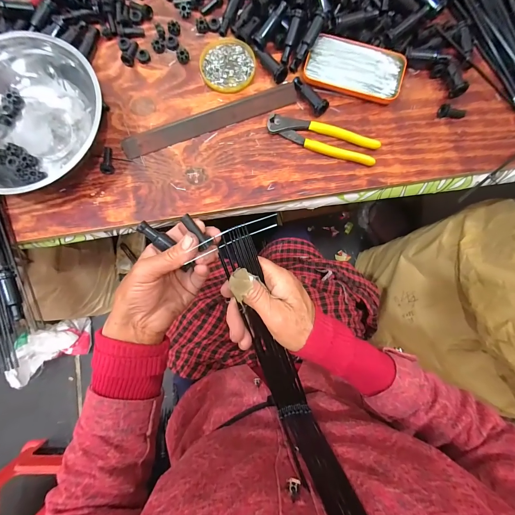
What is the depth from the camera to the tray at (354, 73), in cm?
41.8
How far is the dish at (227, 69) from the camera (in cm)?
42.7
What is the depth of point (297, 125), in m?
0.401
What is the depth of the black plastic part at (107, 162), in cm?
40.2
